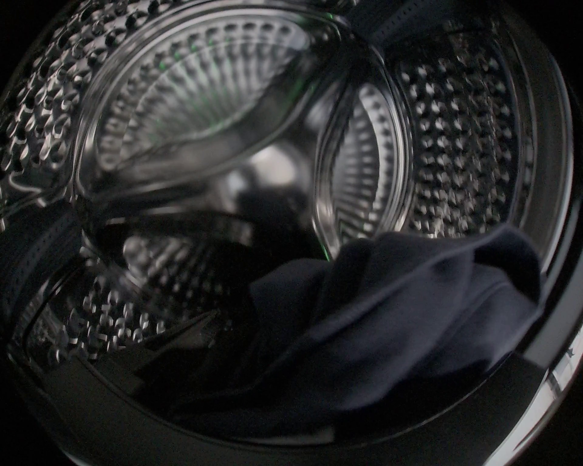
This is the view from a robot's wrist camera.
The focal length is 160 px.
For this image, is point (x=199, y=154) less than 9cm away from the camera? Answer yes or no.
No

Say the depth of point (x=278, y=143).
Approx. 13.7cm

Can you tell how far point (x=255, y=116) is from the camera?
Approx. 12.3cm

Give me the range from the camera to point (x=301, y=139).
Approx. 14.2cm

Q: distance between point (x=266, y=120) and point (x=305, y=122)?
Approx. 3.9cm

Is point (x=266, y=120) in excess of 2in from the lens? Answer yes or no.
Yes

